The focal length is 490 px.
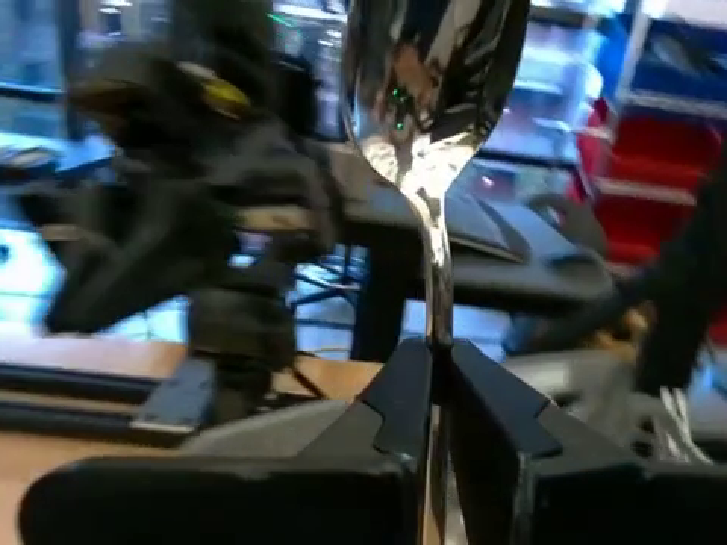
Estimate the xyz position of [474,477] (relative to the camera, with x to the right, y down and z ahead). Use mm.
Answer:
(17, 31, 72)

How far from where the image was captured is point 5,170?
1.545m

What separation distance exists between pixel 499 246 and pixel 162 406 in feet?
2.008

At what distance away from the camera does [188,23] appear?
0.910 feet

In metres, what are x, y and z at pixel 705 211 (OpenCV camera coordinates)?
(0.266, -0.048, 0.373)

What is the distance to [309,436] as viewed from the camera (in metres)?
0.184

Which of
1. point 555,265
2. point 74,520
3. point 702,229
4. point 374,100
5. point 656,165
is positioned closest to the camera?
point 74,520

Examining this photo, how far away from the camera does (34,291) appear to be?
2.496 metres

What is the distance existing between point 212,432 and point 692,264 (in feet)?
1.242

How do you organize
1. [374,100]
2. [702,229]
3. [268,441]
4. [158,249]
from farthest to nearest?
1. [702,229]
2. [158,249]
3. [268,441]
4. [374,100]

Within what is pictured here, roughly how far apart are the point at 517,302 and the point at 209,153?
1.974ft

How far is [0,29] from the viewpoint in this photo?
270.9 centimetres

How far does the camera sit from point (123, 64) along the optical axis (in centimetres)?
23.7

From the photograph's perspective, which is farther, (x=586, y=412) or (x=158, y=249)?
(x=586, y=412)

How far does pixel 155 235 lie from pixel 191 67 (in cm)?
9.1

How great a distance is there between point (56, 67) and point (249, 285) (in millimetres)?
3112

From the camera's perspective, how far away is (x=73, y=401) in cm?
46.2

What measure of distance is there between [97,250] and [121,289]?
0.031 meters

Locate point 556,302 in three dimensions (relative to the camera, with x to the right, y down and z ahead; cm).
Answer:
(30.1, 4.6, 75.4)

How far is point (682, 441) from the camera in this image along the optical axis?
29.1 cm

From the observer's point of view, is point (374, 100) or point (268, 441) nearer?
point (374, 100)

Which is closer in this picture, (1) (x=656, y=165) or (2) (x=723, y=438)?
(2) (x=723, y=438)

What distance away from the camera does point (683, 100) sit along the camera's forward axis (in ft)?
5.754
